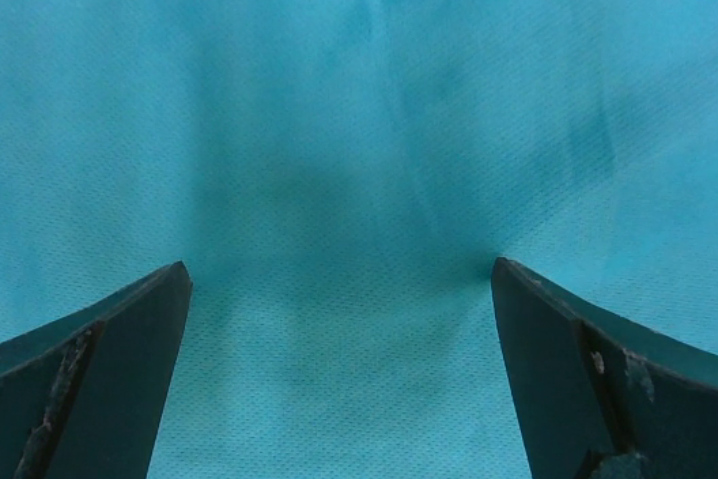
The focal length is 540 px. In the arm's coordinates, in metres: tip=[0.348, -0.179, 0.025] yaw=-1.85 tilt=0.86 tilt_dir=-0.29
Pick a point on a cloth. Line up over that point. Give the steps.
Cloth: pixel (329, 93)
Where the gripper would land: (339, 271)
Gap right in the picture ≈ -0.003 m
Gap up in the picture ≈ 0.053 m
Picture right, in the arm's axes = (cos(yaw), sin(yaw)) = (cos(-1.85), sin(-1.85)) = (-0.276, -0.961)
Picture up, in the arm's axes = (-sin(yaw), cos(yaw)) = (0.961, -0.276)
Move = gap right × picture right + gap up × picture up = -0.003 × (-0.276, -0.961) + 0.053 × (0.961, -0.276) = (0.052, -0.012) m
Target = tip + move = (0.348, -0.179) + (0.052, -0.012) = (0.400, -0.191) m
Length of the move = √(0.052² + (-0.012)²) = 0.053 m
Already lined up (within 0.02 m)? 0.053 ≥ 0.02, so no
